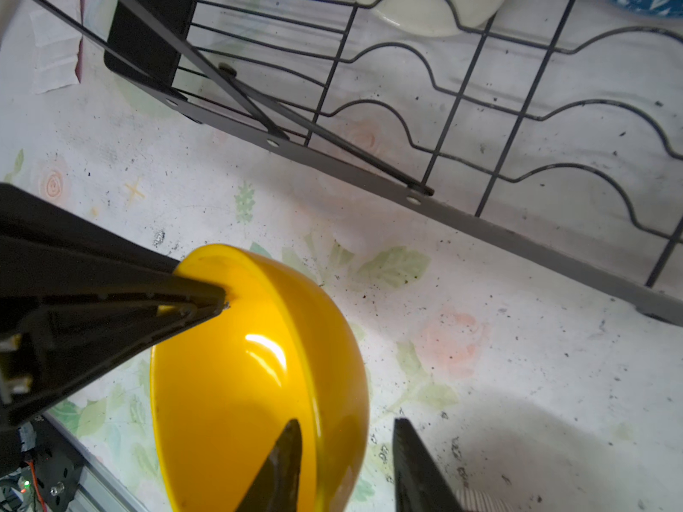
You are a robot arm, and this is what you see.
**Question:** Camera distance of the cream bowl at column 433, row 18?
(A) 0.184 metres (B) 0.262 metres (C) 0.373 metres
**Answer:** A

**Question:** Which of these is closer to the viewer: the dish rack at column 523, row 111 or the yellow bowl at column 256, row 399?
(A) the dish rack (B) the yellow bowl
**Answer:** B

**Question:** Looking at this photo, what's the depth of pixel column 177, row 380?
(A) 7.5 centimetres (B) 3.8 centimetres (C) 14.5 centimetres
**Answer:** C

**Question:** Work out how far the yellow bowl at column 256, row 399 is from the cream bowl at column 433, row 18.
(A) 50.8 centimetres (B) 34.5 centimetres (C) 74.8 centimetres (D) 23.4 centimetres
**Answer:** D

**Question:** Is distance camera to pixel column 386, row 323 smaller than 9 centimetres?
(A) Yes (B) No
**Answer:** B

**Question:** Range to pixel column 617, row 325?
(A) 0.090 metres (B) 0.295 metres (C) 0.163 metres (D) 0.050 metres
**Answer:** C

